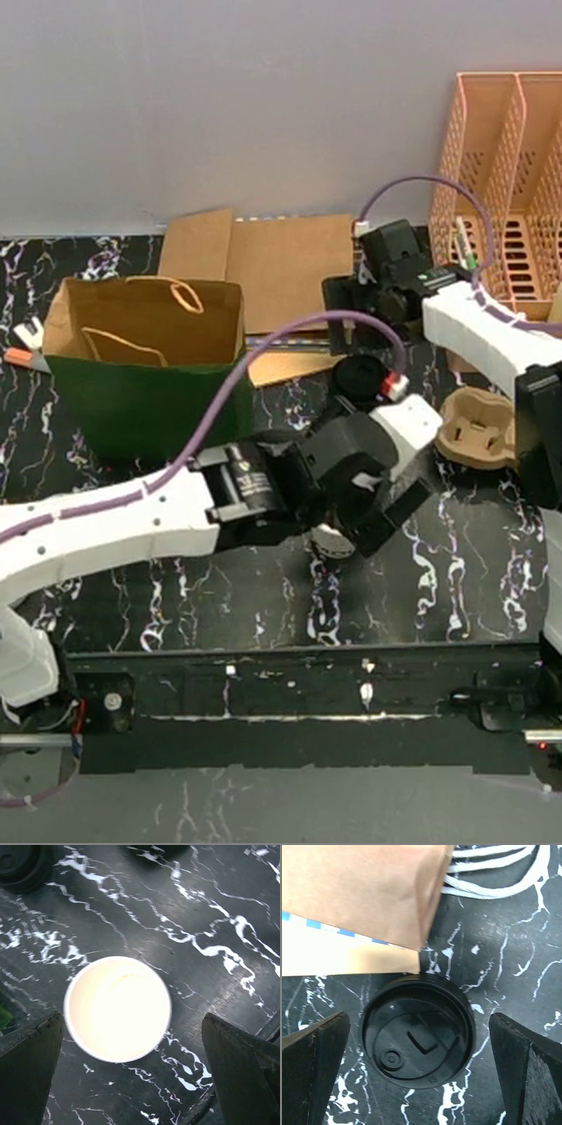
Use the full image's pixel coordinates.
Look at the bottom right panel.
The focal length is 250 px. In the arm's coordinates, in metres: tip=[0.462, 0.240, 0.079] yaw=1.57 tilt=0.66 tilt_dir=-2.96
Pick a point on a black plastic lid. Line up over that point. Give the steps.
Black plastic lid: pixel (418, 1039)
Where the gripper would land: (422, 1007)
Error right in the picture ≈ -0.004 m
Error up in the picture ≈ -0.025 m
Picture right, in the arm's axes = (cos(yaw), sin(yaw)) = (cos(1.57), sin(1.57)) = (0.001, 1.000)
Picture up, in the arm's axes = (-sin(yaw), cos(yaw)) = (-1.000, 0.001)
Move = error right * picture right + error up * picture up = -0.004 * (0.001, 1.000) + (-0.025) * (-1.000, 0.001) = (0.025, -0.004) m
Target = tip + move = (0.462, 0.240) + (0.025, -0.004) = (0.487, 0.236) m
Length of the move = sqrt(0.025^2 + (-0.004)^2) = 0.025 m
Lined up before moving (within 0.02 m)? 0.025 >= 0.02, so no
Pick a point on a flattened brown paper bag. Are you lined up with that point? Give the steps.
Flattened brown paper bag: pixel (317, 886)
Where the gripper would land: (422, 1007)
Error right in the picture ≈ -0.056 m
Error up in the picture ≈ 0.075 m
Picture right, in the arm's axes = (cos(yaw), sin(yaw)) = (cos(1.57), sin(1.57)) = (0.001, 1.000)
Picture up, in the arm's axes = (-sin(yaw), cos(yaw)) = (-1.000, 0.001)
Move = error right * picture right + error up * picture up = -0.056 * (0.001, 1.000) + 0.075 * (-1.000, 0.001) = (-0.075, -0.056) m
Target = tip + move = (0.462, 0.240) + (-0.075, -0.056) = (0.387, 0.184) m
Length of the move = sqrt((-0.075)^2 + (-0.056)^2) = 0.094 m
Lined up (within 0.02 m)? 0.094 >= 0.02, so no
